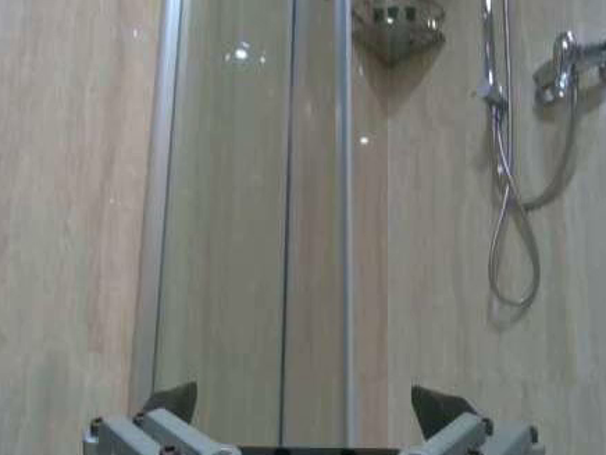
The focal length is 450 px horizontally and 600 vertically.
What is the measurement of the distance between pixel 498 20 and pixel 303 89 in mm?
948

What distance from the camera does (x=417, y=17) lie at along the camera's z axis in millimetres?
1546

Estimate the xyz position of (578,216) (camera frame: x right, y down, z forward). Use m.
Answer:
(0.707, -0.021, 1.189)

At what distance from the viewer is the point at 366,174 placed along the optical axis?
1.540m

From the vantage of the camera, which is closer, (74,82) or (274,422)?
(274,422)

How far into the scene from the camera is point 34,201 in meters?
0.796

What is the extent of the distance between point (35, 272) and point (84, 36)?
371mm

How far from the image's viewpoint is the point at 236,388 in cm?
71.9

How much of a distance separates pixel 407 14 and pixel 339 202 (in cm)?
106.4

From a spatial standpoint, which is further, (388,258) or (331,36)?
(388,258)

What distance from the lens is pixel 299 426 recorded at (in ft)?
2.046

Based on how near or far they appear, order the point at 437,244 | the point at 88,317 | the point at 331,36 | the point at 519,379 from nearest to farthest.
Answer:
the point at 331,36 → the point at 88,317 → the point at 519,379 → the point at 437,244

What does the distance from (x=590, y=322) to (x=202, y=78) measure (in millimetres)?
1032

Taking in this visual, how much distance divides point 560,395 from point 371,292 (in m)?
0.555

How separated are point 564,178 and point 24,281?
1276 millimetres

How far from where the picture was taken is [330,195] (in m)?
0.676

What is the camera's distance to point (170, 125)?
99.1cm

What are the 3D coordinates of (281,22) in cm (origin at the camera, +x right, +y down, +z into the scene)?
(-3.7, -25.8, 76.9)

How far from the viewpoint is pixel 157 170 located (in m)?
0.965

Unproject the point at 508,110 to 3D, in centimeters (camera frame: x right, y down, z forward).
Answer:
(59.6, -25.4, 135.1)

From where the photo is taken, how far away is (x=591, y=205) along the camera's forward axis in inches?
46.23

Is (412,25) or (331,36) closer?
(331,36)

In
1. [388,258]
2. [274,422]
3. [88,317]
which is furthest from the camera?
[388,258]
